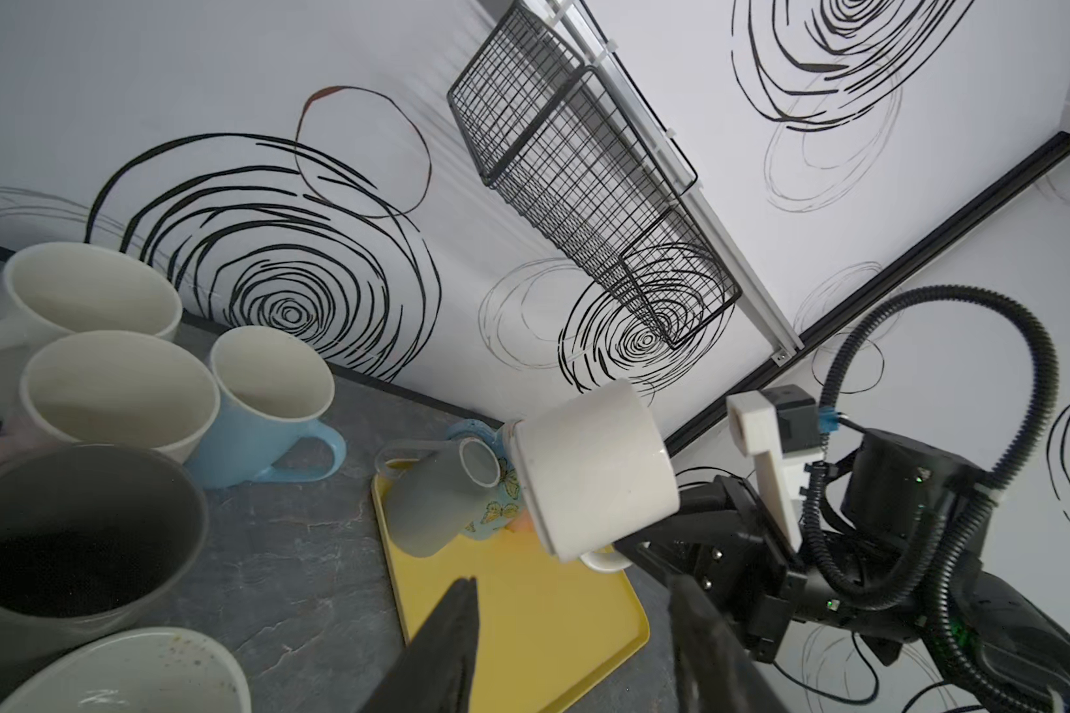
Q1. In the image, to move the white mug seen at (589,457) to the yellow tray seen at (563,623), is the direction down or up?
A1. down

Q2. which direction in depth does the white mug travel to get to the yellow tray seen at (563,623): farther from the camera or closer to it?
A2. farther

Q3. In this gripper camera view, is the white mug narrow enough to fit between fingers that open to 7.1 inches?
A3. yes

